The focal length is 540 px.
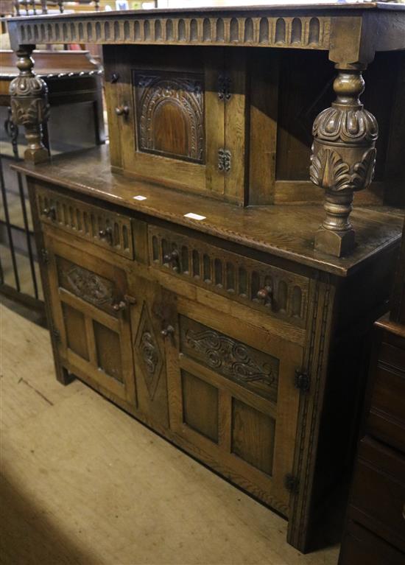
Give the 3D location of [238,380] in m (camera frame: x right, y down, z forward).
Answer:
(0.11, 0.31, 1.68)

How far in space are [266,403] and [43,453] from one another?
1030 mm

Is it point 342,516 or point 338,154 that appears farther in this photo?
point 342,516

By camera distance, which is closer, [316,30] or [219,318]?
[316,30]

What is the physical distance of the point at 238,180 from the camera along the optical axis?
1633 millimetres

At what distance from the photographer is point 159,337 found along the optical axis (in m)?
1.89

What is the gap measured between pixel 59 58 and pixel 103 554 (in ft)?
7.84

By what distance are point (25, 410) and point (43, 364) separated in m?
0.36

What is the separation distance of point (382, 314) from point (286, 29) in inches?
34.0

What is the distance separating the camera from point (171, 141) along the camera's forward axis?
1.79 meters

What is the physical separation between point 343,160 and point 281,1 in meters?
0.93

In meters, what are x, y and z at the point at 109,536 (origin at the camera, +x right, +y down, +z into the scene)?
(-0.31, 0.85, 1.79)

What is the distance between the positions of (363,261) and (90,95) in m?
1.84

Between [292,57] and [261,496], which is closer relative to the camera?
[292,57]

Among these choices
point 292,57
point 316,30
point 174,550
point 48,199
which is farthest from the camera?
point 48,199

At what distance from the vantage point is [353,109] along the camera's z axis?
116 centimetres

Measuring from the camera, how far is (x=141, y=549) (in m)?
1.75

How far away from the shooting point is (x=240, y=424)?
1753mm

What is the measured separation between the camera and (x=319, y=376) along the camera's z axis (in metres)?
1.44

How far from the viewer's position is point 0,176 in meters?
2.99

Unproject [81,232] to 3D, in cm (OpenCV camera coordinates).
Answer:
(-45, -19, 202)

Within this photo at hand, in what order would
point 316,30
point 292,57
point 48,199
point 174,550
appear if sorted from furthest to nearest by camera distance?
point 48,199, point 174,550, point 292,57, point 316,30

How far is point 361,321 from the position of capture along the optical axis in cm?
151
